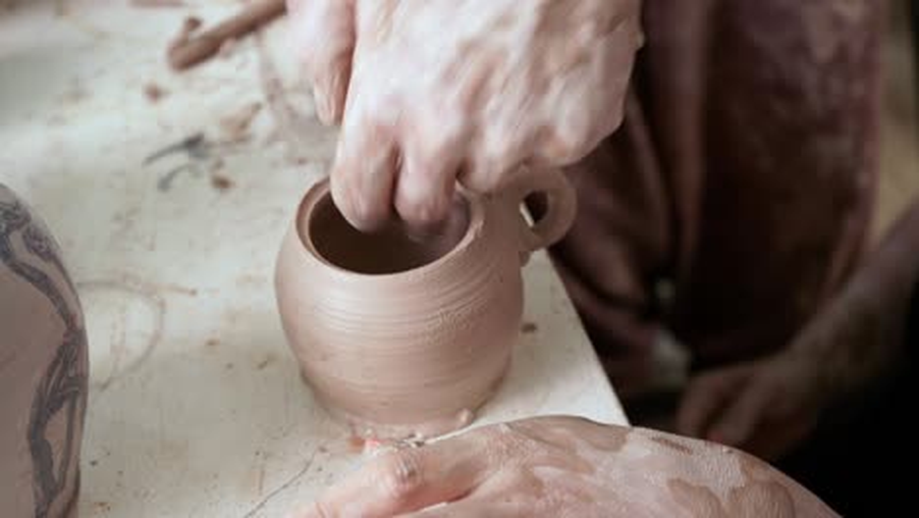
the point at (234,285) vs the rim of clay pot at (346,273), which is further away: The point at (234,285).
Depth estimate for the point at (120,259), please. 73.5 cm.
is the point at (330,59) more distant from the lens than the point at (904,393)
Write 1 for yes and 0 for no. 0
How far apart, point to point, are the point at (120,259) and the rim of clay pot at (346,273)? 16.3 cm.
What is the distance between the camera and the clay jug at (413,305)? 61.2 cm.
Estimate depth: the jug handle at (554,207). 67.6 cm.
